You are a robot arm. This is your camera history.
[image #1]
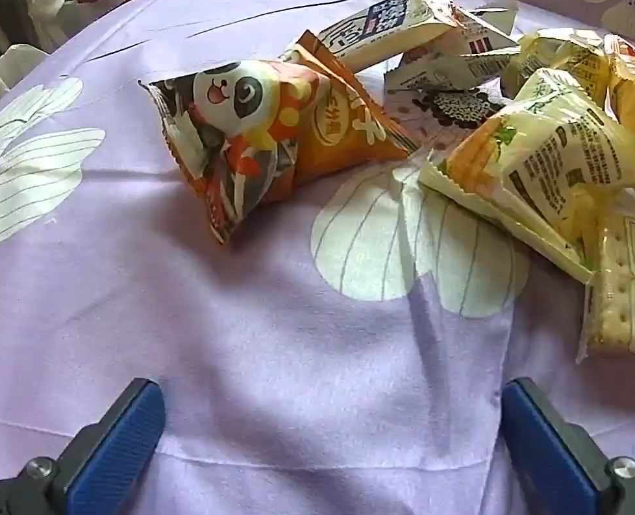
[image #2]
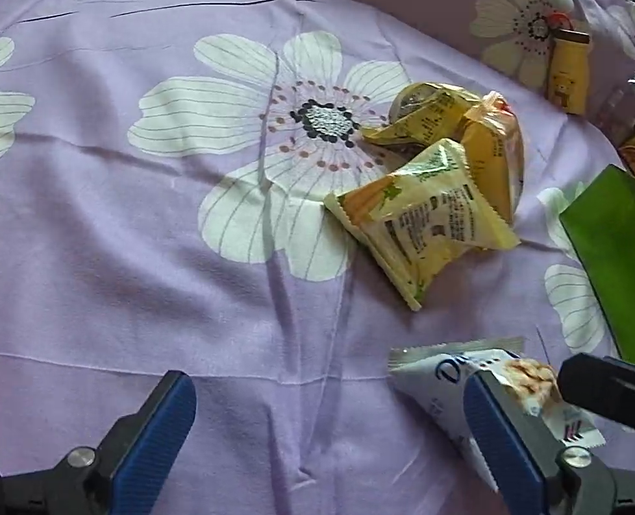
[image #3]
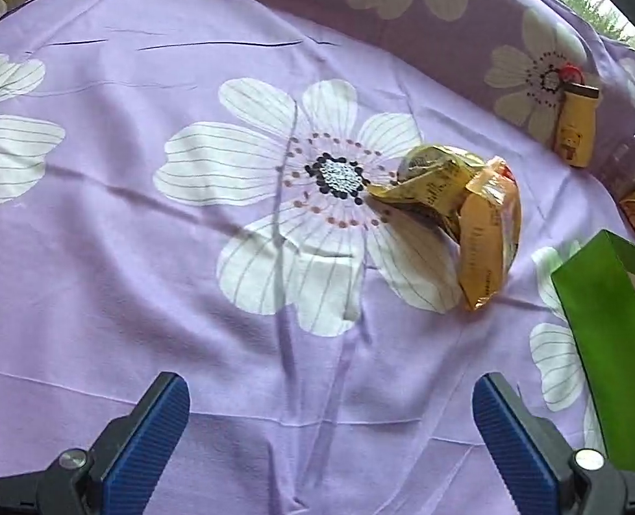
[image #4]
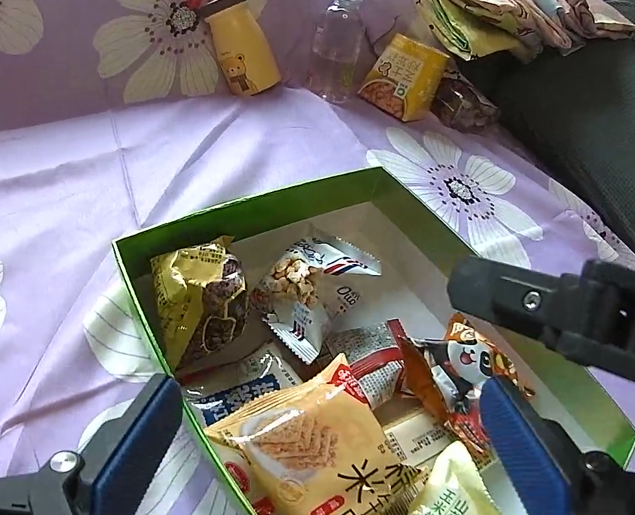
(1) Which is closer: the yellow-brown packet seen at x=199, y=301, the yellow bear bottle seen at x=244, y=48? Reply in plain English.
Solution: When the yellow-brown packet seen at x=199, y=301 and the yellow bear bottle seen at x=244, y=48 are compared by distance to the camera, the closer is the yellow-brown packet.
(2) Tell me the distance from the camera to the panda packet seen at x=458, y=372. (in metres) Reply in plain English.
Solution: The panda packet seen at x=458, y=372 appears at a camera distance of 0.203 m.
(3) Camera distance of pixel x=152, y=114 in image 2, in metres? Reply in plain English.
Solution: The range from the camera to pixel x=152, y=114 in image 2 is 0.210 m.
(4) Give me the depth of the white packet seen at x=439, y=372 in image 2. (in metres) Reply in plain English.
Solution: The white packet seen at x=439, y=372 in image 2 sits 0.150 m from the camera.
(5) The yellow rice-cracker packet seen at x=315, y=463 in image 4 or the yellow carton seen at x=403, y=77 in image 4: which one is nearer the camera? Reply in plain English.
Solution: Comparing how far the yellow rice-cracker packet seen at x=315, y=463 in image 4 and the yellow carton seen at x=403, y=77 in image 4 are from the camera, the nearer is the yellow rice-cracker packet.
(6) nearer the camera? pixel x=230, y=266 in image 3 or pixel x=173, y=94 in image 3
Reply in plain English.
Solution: In the comparison between pixel x=230, y=266 in image 3 and pixel x=173, y=94 in image 3, the closer to the camera is pixel x=230, y=266 in image 3.
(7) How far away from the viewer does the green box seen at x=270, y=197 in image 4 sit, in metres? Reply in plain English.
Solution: The green box seen at x=270, y=197 in image 4 is at a depth of 0.254 m.
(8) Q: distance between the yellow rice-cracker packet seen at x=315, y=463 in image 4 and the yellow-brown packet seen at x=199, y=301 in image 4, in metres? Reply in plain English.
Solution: The yellow rice-cracker packet seen at x=315, y=463 in image 4 and the yellow-brown packet seen at x=199, y=301 in image 4 are 0.104 m apart.
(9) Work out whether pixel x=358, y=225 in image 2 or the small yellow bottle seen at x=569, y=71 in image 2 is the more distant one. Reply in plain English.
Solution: Of the two, pixel x=358, y=225 in image 2 and the small yellow bottle seen at x=569, y=71 in image 2, the farther is the small yellow bottle seen at x=569, y=71 in image 2.
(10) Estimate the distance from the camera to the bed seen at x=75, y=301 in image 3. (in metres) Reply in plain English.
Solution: The bed seen at x=75, y=301 in image 3 is at a depth of 0.161 m.
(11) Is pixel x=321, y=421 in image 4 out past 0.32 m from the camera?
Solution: No
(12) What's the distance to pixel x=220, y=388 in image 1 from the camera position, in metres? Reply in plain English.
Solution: The camera sees pixel x=220, y=388 in image 1 at a depth of 0.107 m.
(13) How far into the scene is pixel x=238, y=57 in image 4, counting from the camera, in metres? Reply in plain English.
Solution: Pixel x=238, y=57 in image 4 has a depth from the camera of 0.456 m.
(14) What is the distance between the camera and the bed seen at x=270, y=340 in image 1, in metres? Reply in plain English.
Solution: The distance from the camera to the bed seen at x=270, y=340 in image 1 is 0.117 m.
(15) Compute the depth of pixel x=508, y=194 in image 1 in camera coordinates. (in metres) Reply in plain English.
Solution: The depth of pixel x=508, y=194 in image 1 is 0.122 m.
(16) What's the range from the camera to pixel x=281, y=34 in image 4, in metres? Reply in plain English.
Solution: From where the picture was taken, pixel x=281, y=34 in image 4 is about 0.493 m away.
